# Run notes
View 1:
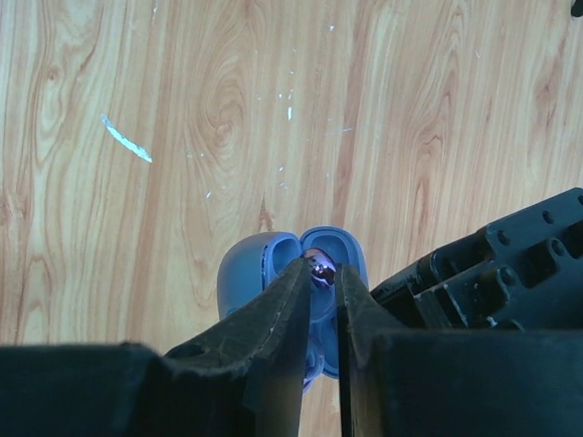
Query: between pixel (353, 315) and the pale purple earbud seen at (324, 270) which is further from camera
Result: the pale purple earbud seen at (324, 270)
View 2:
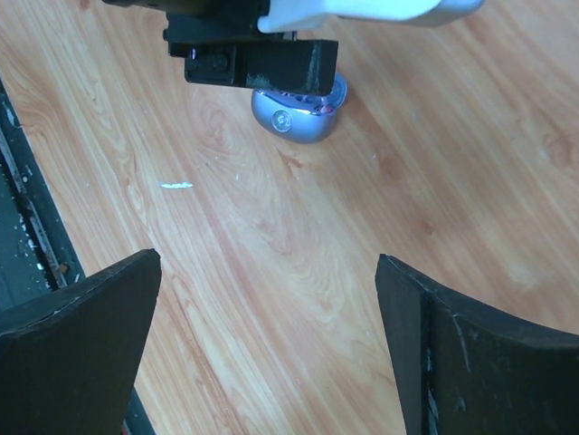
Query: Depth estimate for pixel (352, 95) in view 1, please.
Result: ~0.323 m
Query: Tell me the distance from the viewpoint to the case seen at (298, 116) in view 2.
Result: ~0.267 m
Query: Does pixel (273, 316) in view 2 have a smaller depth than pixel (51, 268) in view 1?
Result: no
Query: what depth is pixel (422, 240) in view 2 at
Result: ~0.272 m
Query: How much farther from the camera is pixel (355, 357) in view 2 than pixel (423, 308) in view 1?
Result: 0.192 m
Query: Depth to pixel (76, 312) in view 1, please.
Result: ~0.247 m
